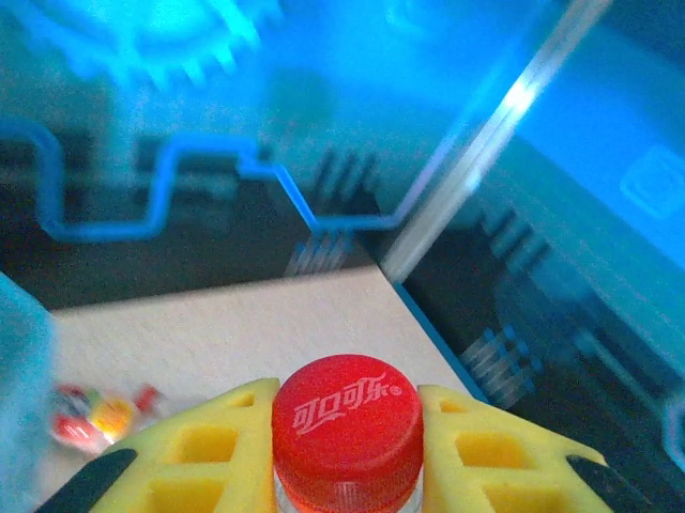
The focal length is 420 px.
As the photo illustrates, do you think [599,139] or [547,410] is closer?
[599,139]

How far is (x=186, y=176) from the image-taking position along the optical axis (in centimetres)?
52.1

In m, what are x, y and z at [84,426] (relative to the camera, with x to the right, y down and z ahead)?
(-0.273, 0.181, 0.436)

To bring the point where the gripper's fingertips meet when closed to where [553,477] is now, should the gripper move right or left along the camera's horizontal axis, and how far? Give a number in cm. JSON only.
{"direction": "right", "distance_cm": 2.8}

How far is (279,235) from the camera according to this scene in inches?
27.57

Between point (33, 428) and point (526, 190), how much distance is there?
73.7 cm

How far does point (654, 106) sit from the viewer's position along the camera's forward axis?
0.578 meters

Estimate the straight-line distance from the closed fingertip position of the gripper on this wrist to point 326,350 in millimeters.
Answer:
652

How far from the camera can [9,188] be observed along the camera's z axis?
1.381 feet

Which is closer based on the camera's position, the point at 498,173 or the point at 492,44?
the point at 492,44

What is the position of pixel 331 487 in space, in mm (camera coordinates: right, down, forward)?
(-2, 39, 70)

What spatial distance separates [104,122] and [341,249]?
49.1cm

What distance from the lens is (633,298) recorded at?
620 mm

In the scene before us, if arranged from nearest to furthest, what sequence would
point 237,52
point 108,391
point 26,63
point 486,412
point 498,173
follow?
point 486,412, point 26,63, point 237,52, point 108,391, point 498,173

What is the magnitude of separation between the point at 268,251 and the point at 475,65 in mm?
444

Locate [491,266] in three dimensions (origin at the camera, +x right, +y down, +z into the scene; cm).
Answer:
(28.6, 2.1, 79.6)

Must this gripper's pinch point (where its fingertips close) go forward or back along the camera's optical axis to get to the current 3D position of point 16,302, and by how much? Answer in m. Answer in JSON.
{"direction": "forward", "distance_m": 0.151}

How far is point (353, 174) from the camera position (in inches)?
26.91

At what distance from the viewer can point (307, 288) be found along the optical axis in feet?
2.701

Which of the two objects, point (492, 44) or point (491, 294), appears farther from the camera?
point (491, 294)

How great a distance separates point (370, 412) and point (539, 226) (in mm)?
730

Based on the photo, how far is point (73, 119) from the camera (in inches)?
15.92

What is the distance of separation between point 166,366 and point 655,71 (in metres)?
0.799

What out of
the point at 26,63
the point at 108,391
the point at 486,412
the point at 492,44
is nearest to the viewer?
the point at 486,412

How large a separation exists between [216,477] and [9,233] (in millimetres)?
533

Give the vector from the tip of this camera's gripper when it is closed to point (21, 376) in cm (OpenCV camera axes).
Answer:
(-17.3, 3.1, 12.8)

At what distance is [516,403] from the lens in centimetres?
78.0
